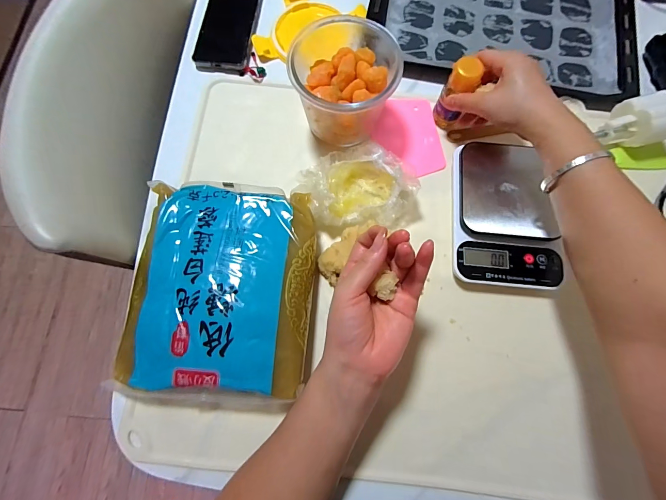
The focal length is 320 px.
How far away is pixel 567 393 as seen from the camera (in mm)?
358

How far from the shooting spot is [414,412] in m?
0.359

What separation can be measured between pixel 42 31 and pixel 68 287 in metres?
1.002

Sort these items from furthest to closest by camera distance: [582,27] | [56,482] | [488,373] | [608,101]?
[56,482]
[582,27]
[608,101]
[488,373]

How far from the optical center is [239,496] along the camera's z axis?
29.2 centimetres

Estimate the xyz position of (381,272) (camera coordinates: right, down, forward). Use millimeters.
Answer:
(41, 20, 275)

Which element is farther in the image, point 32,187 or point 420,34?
point 420,34

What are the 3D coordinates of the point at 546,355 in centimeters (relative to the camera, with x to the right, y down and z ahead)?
(24.3, 12.0, 36.7)

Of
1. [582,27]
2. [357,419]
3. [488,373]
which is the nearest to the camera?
[357,419]

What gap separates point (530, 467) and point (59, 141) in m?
0.664

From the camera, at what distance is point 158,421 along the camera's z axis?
1.165ft

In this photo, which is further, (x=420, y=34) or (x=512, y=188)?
(x=420, y=34)

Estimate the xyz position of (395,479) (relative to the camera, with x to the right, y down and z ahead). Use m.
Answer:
(0.066, 0.241, 0.339)

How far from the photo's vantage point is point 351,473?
33.8cm

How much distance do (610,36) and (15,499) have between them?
1.787 metres

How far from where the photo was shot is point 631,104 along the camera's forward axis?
410mm

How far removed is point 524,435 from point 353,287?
271 mm

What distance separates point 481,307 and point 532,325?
0.192 feet

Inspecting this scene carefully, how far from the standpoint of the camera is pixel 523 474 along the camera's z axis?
13.26 inches

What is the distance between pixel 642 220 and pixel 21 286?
1.598 meters

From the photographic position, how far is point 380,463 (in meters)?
0.343

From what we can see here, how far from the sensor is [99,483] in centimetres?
96.3

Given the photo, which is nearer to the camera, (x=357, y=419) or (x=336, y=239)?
(x=357, y=419)
